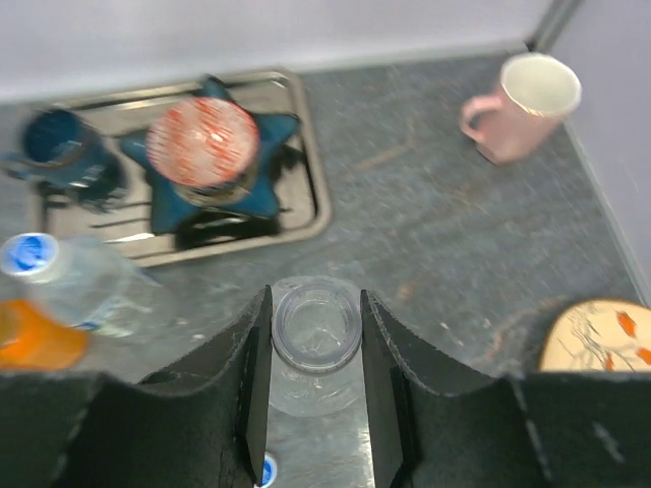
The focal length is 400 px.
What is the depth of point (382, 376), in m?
0.090
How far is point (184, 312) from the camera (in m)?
0.436
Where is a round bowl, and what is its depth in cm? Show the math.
Pixel: (201, 144)
Edge pixels: (147, 138), (257, 146)
Size in the image = √((257 − 147)² + (146 − 138)²) = 110 px
Actual size ≈ 12.2 cm
Distance = focal length × actual size / size in the image = 400 × 12.2 / 110 = 44.4 cm
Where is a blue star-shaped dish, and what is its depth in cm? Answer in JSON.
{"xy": [170, 210], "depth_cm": 45.2}
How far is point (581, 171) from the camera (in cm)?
51.3
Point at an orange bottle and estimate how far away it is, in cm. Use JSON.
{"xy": [35, 343], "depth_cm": 34.8}
